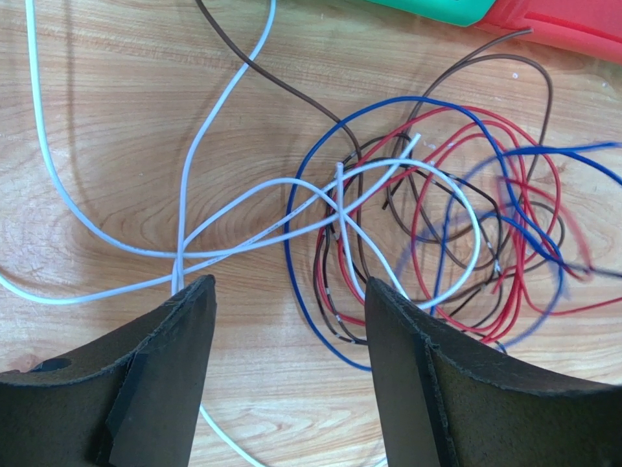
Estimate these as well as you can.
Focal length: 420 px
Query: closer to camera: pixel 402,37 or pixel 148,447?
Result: pixel 148,447
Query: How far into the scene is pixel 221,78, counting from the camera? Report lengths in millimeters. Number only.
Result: 158
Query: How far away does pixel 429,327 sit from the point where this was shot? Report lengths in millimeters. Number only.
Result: 99
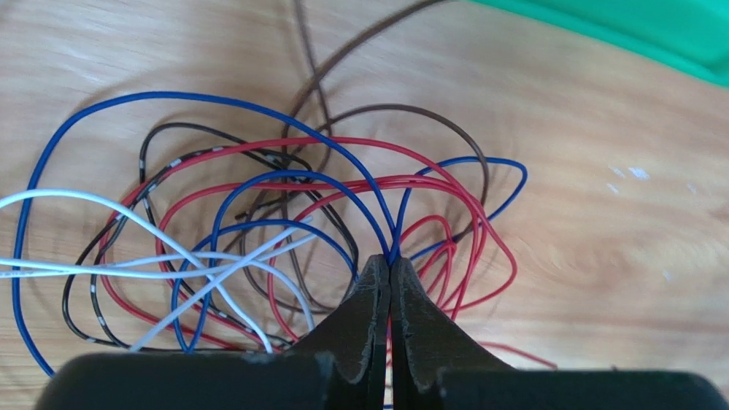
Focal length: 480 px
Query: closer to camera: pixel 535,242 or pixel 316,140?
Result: pixel 316,140
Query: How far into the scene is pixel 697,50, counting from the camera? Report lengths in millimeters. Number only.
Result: 136
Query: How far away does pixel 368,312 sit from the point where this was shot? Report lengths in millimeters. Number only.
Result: 96
